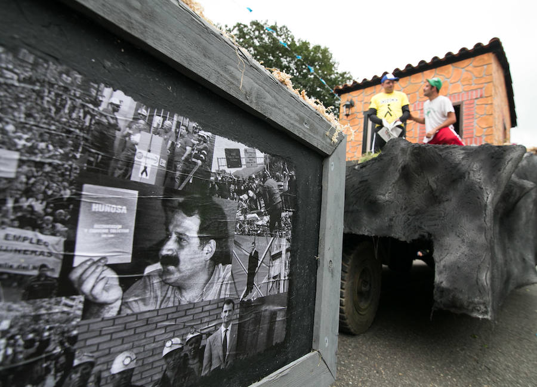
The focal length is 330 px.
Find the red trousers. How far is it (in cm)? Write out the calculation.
Position in the image: (446, 137)
Edges: (432, 137), (460, 138)
Apparent span = √((460 - 432)² + (138 - 137)²) = 28 px
Physical span ≈ 38.0 cm
Depth = focal length × physical span / apparent span = 330 × 38.0 / 28 = 447.9 cm
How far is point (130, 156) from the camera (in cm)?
164.3
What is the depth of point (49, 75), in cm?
146.4
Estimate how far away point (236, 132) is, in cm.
206.4
